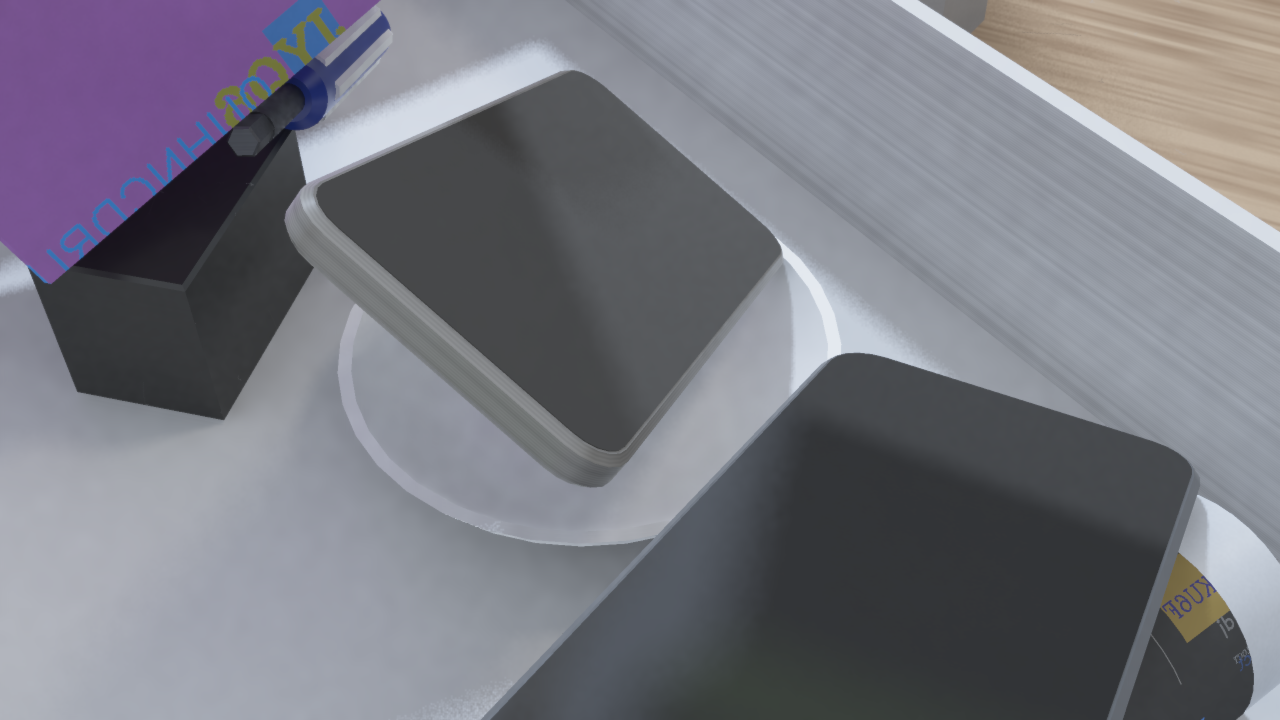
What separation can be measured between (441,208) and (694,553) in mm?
77

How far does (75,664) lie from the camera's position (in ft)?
1.053

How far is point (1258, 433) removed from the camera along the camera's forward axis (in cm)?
32.5

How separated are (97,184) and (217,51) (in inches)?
1.47

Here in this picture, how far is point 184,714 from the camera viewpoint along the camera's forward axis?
0.313 metres

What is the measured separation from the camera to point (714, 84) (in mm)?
440

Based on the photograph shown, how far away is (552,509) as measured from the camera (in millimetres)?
341

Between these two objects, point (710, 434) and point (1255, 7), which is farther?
point (1255, 7)

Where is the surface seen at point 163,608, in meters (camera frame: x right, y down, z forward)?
(-0.102, 0.053, 0.331)

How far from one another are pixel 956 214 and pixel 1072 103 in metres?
0.050

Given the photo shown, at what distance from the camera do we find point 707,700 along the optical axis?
212mm

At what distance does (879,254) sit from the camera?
0.406 meters

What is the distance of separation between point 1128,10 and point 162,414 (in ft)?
1.045

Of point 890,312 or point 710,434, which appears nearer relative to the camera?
point 710,434

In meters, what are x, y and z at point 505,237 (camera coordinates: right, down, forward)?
(-0.024, -0.022, 0.280)

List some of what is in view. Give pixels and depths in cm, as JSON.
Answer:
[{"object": "block", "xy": [186, 285], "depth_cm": 33.7}]

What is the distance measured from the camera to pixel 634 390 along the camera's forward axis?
268 millimetres

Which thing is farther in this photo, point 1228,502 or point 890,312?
point 890,312
